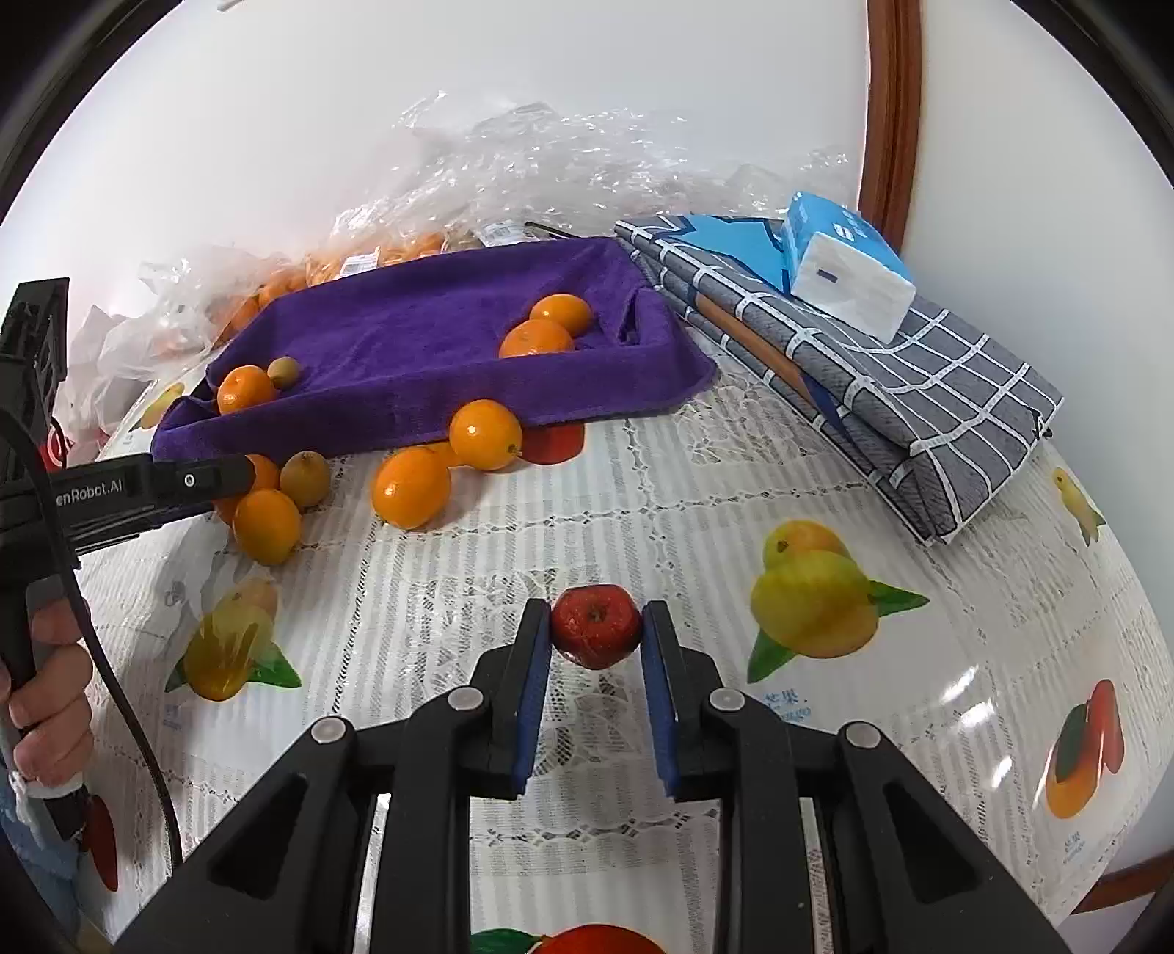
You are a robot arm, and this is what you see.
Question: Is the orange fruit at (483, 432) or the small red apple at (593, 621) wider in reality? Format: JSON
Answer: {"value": "orange fruit"}

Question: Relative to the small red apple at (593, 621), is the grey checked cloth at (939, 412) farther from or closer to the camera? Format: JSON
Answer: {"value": "farther"}

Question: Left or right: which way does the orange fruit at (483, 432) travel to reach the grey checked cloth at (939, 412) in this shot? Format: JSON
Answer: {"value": "right"}

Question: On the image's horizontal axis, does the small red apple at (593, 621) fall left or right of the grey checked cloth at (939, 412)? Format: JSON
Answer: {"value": "left"}

